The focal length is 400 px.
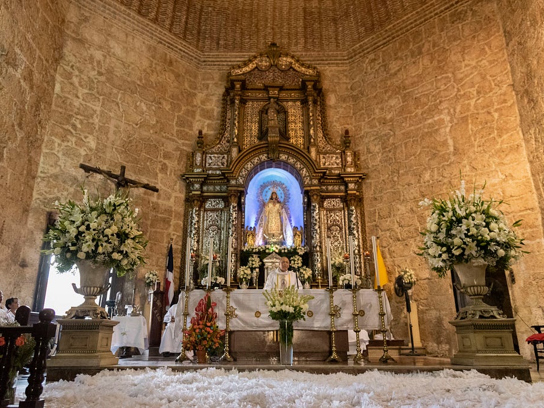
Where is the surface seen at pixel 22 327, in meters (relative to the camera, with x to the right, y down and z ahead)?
(-1.78, 0.88, 2.79)

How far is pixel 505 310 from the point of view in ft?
26.4

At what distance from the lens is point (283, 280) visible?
6971 mm

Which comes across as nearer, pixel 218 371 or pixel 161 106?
pixel 218 371

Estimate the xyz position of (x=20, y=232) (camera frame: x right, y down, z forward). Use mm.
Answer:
(-4906, 560, 7627)

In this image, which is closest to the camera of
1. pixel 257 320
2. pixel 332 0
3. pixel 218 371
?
pixel 218 371

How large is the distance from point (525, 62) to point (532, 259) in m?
4.13

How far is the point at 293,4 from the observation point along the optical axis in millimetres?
12259

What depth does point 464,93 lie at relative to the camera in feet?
31.2

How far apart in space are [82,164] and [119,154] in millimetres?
1443

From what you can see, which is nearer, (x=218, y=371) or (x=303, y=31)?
(x=218, y=371)

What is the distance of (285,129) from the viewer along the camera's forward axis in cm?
1117

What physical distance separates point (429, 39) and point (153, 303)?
950 cm

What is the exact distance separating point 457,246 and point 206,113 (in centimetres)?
847

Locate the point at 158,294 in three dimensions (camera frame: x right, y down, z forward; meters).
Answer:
(-2.45, 1.96, 8.48)

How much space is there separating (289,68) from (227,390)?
9.89 metres

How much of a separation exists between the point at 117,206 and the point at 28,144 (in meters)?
4.06

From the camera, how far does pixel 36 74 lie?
815 cm

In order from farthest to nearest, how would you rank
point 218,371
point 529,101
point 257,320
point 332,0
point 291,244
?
point 332,0
point 291,244
point 529,101
point 257,320
point 218,371

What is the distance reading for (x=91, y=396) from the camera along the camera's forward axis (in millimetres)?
3299

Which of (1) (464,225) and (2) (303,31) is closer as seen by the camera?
(1) (464,225)

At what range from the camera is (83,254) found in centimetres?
493

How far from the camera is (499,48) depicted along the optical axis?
9.23m
